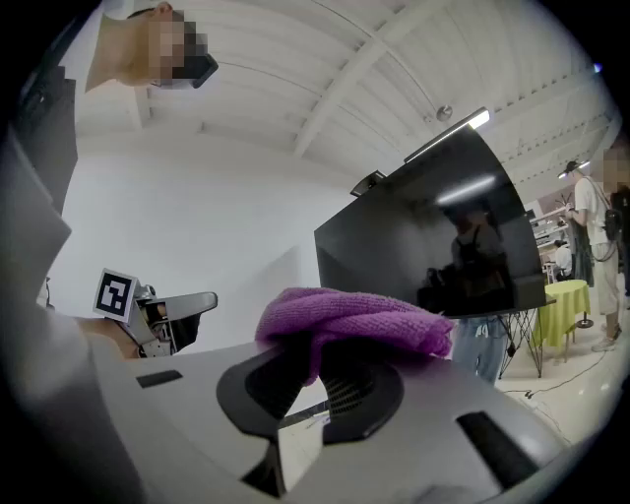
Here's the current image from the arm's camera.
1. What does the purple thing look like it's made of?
It looks like soft, fuzzy towel fabric.
2. Is distance camera to the purple cloth at (349, 320) smaller than 0.1ft? Answer in JSON.
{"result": false}
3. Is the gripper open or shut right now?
I can't tell for sure from this view.
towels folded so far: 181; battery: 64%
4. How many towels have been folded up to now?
181 towels
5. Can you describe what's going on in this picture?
A wide fisheye view shows a grey gripper in the foreground with a purple cloth at its far end, inside a bright room with white walls and a white beamed ceiling. A large dark screen stands behind it, and a person wearing something dark over the face is at the upper left. More people and a table with a yellow-green cover are off to the right.
6. closest to cam between the surface at (268, 168) and the surface at (236, 226)? Answer in JSON.
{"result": "surface at (236, 226)"}
7. What distance separates the purple cloth at (349, 320) from the surface at (268, 168) in feet? Answer in JSON.
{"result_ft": 5.7}
